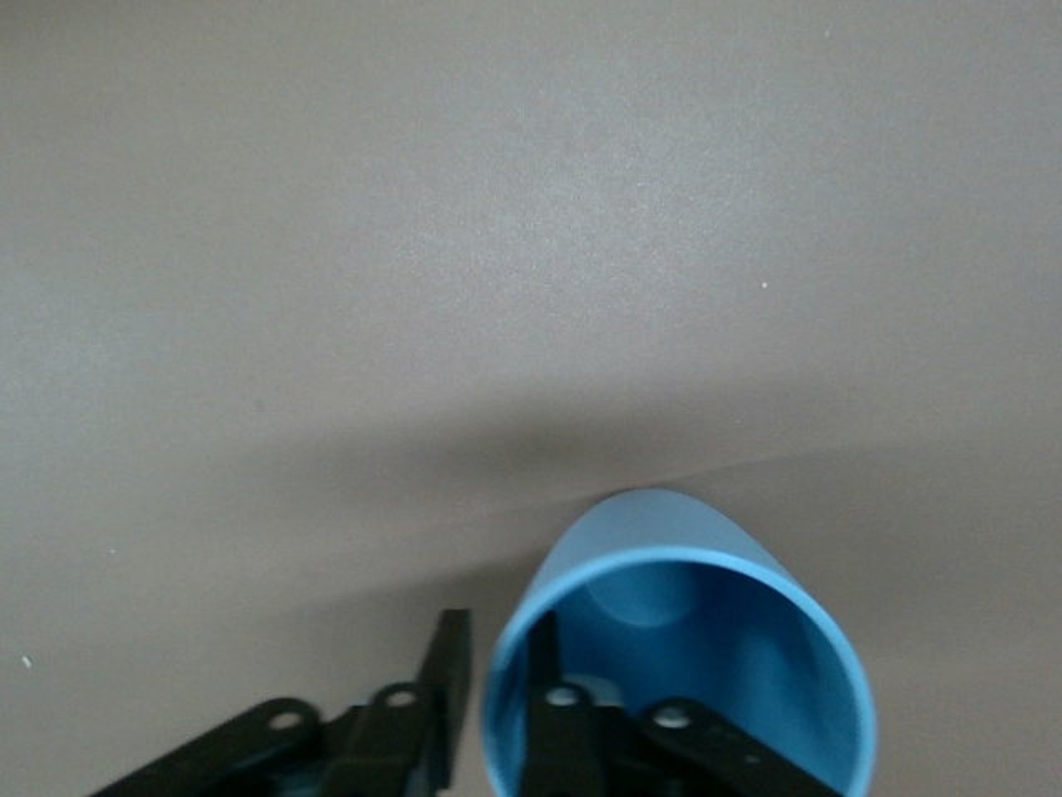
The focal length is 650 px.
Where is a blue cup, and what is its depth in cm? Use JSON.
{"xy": [672, 606], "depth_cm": 21.2}
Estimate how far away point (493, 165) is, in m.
0.202
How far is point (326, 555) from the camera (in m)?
0.225
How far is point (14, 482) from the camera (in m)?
0.225
